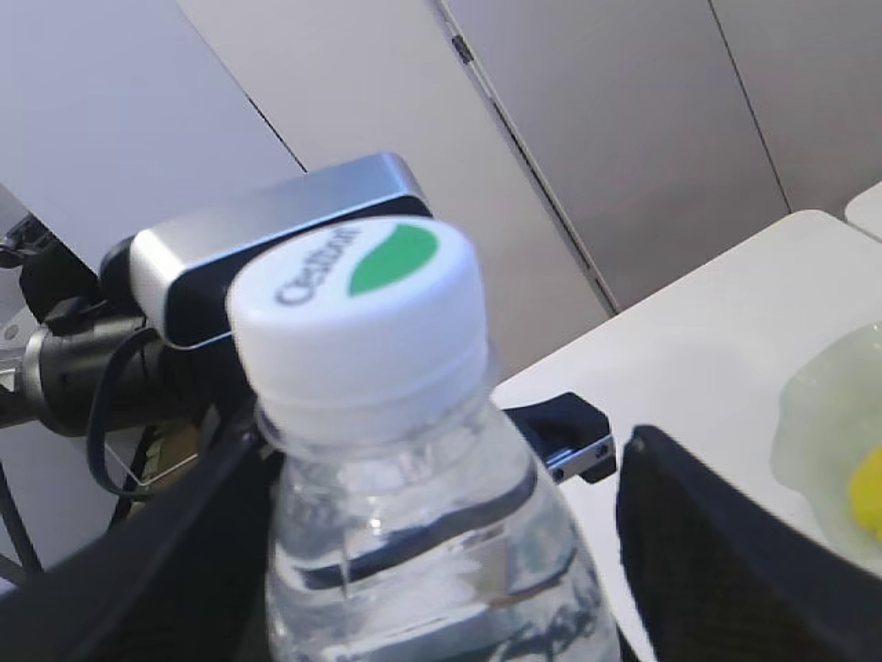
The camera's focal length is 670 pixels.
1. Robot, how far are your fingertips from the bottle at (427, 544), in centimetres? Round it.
Approx. 2 cm.
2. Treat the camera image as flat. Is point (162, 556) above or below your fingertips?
Below.
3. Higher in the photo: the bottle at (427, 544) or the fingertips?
The fingertips.
